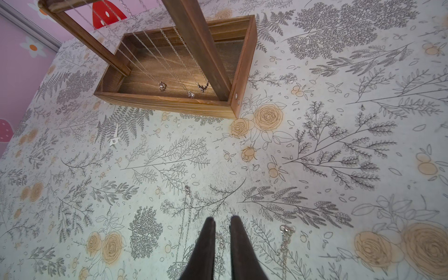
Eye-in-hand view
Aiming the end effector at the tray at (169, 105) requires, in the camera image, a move up.
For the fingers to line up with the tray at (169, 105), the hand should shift 8.3 centimetres left.
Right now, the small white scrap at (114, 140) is 30.5 centimetres from the gripper tips.
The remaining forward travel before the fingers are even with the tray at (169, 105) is 17.6 centimetres.
